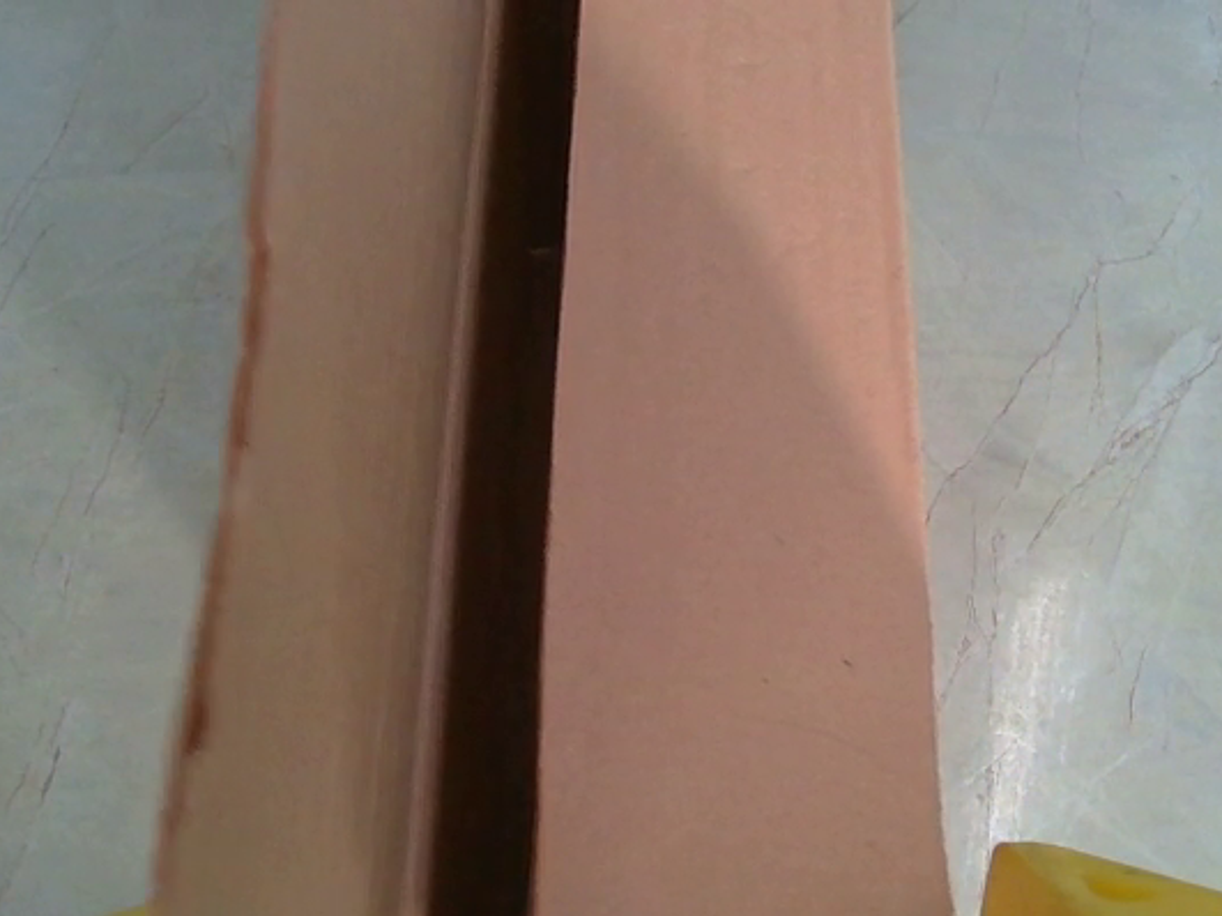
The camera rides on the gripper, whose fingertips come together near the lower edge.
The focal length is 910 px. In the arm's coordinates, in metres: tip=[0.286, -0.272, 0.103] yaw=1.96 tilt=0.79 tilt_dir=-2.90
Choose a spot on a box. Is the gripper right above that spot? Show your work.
Box: at (721, 574)
Where the gripper would land: (692, 897)
Gap right in the image ≈ -0.001 m
Gap up in the image ≈ 0.026 m
Image right, in the arm's axes = (cos(yaw), sin(yaw)) = (cos(1.96), sin(1.96)) = (-0.379, 0.925)
Image up, in the arm's axes = (-sin(yaw), cos(yaw)) = (-0.925, -0.379)
Move = gap right * image right + gap up * image up = -0.001 * (-0.379, 0.925) + 0.026 * (-0.925, -0.379) = (-0.024, -0.011) m
Goal = tip + move = (0.286, -0.272) + (-0.024, -0.011) = (0.262, -0.283) m
Length of the move = sqrt((-0.024)^2 + (-0.011)^2) = 0.026 m
Lined up (within 0.02 m)? 0.026 >= 0.02, so no
